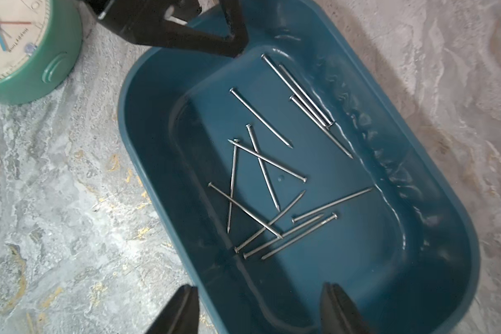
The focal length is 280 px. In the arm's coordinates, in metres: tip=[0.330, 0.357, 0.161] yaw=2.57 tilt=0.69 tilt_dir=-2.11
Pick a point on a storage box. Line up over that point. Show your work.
Storage box: pixel (354, 269)
Going straight down, the gripper lands at: (272, 248)
Error right in the picture: about 0.066 m
Error up in the picture: about -0.014 m
Picture right, in the arm's axes = (cos(yaw), sin(yaw)) = (cos(2.57), sin(2.57)) = (-0.841, 0.541)
Picture up, in the arm's axes = (-sin(yaw), cos(yaw)) = (-0.541, -0.841)
Move = error right * picture right + error up * picture up = 0.066 * (-0.841, 0.541) + (-0.014) * (-0.541, -0.841) = (-0.048, 0.047) m
Target = tip + move = (0.330, 0.357) + (-0.048, 0.047) = (0.282, 0.404) m
Distance to move = sqrt((-0.048)^2 + 0.047^2) = 0.067 m
Lined up already (within 0.02 m)? 0.067 >= 0.02, so no
